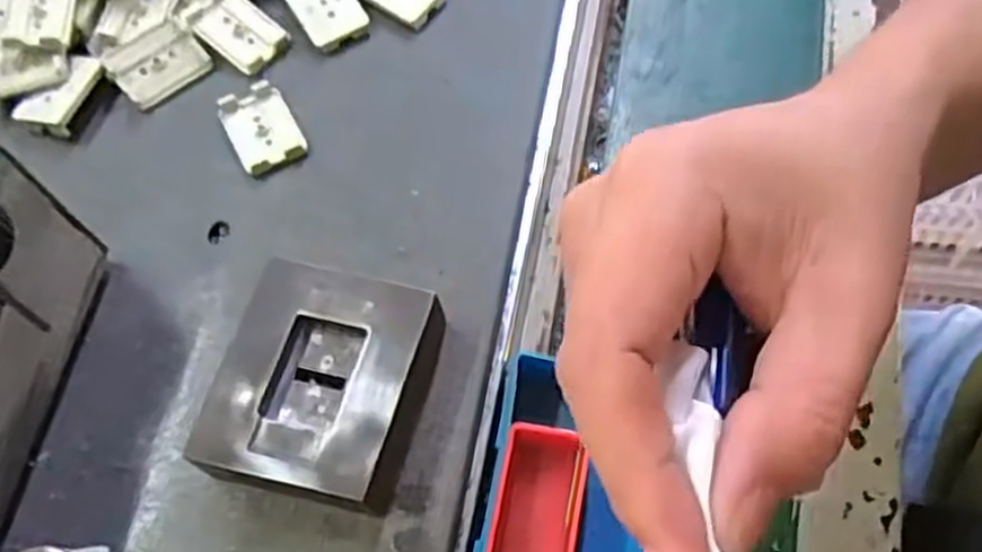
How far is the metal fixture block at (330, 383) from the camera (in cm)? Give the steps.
Edge pixels: (345, 273), (288, 490)
Real size ≈ 8.2 cm
Apparent size = √((345 - 288)² + (490 - 273)²) = 224 px
Focal length ≈ 870 px
Depth = focal length × real size / apparent size = 870 × 8.2 / 224 = 31.8 cm
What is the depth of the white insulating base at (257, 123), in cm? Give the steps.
Edge pixels: (254, 83), (292, 164)
Real size ≈ 3.8 cm
Apparent size = √((292 - 254)² + (164 - 83)²) = 89 px
Depth = focal length × real size / apparent size = 870 × 3.8 / 89 = 37.1 cm
